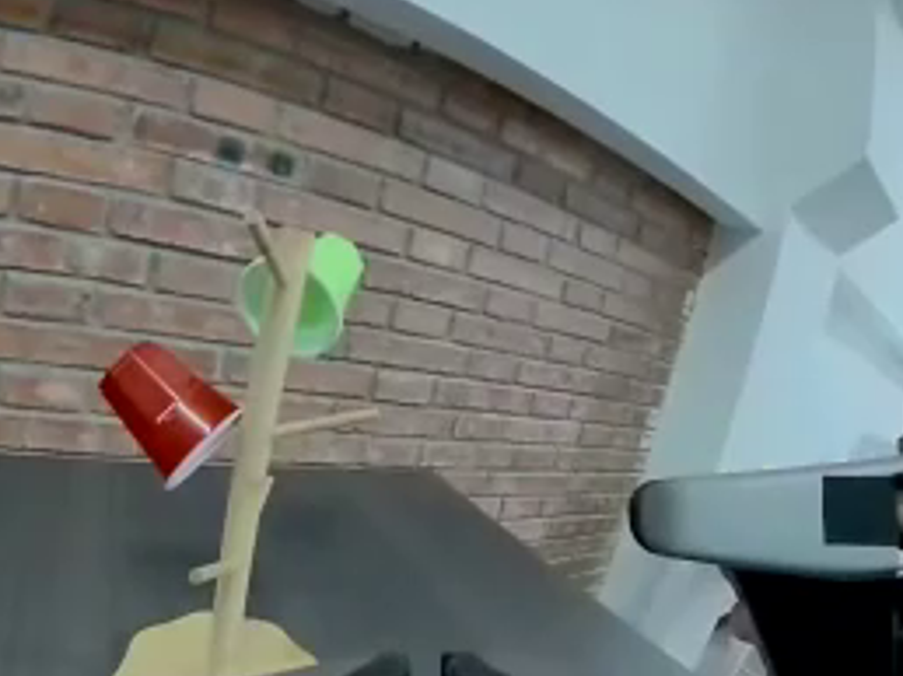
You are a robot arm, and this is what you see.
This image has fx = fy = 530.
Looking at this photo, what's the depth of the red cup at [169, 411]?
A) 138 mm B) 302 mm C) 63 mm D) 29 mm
B) 302 mm
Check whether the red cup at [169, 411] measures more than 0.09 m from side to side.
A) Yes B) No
B) No
